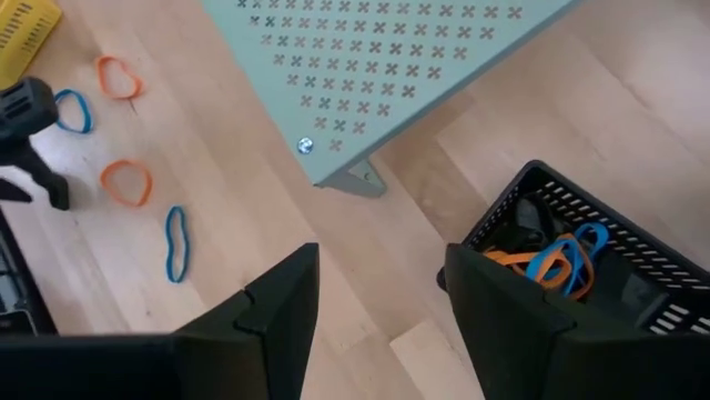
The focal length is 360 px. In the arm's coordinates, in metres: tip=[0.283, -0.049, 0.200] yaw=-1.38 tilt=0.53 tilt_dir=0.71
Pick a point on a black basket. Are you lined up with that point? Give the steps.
Black basket: pixel (663, 267)
Spot straight below the gripper: (434, 240)
Offset right in the picture ≈ 0.154 m
Offset up in the picture ≈ -0.016 m
Picture right, in the arm's axes = (cos(yaw), sin(yaw)) = (cos(-1.38), sin(-1.38)) = (0.190, -0.982)
Picture up, in the arm's axes = (-sin(yaw), cos(yaw)) = (0.982, 0.190)
Move = offset right · picture right + offset up · picture up = 0.154 · (0.190, -0.982) + (-0.016) · (0.982, 0.190) = (0.014, -0.154) m
Goal = tip + move = (0.283, -0.049) + (0.014, -0.154) = (0.297, -0.203) m
Distance to move = √(0.014² + (-0.154)²) = 0.155 m
Lined up (within 0.02 m)? 0.155 ≥ 0.02, so no
